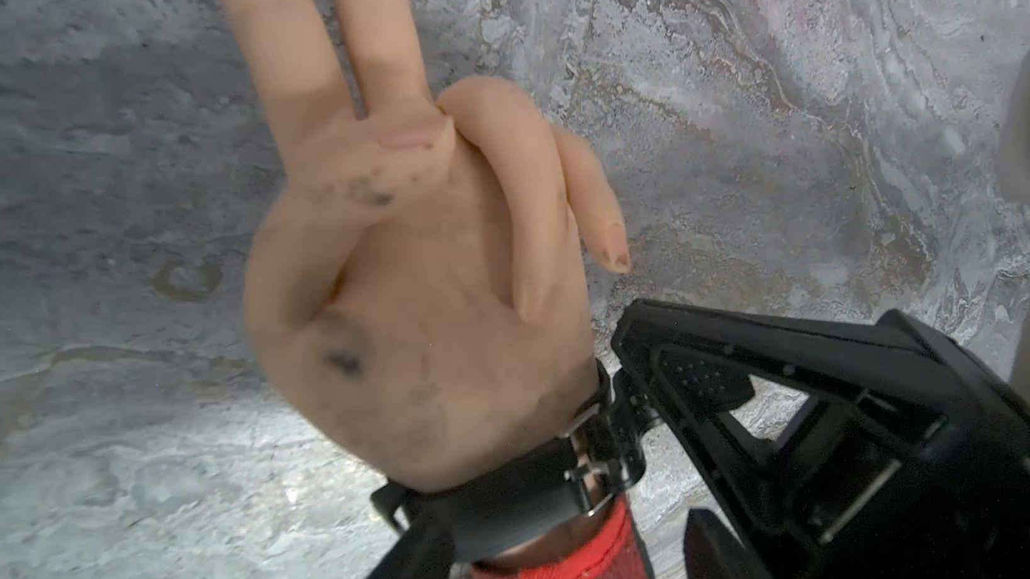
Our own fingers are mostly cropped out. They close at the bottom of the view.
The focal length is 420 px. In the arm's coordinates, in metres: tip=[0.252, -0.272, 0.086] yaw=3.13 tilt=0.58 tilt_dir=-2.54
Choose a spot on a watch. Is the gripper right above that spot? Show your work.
Watch: pixel (534, 494)
Spot straight below the gripper: (535, 491)
Offset right in the image: about 0.000 m
Offset up in the image: about -0.001 m
Image right, in the arm's axes = (cos(yaw), sin(yaw)) = (cos(3.13), sin(3.13)) = (-1.000, 0.012)
Image up, in the arm's axes = (-sin(yaw), cos(yaw)) = (-0.012, -1.000)
Move = offset right * image right + offset up * image up = 0.000 * (-1.000, 0.012) + (-0.001) * (-0.012, -1.000) = (0.000, 0.001) m
Target = tip + move = (0.252, -0.272) + (0.000, 0.001) = (0.252, -0.271) m
Length of the move = sqrt(0.000^2 + 0.001^2) = 0.001 m
Lined up (within 0.02 m)? 0.001 < 0.02, so yes
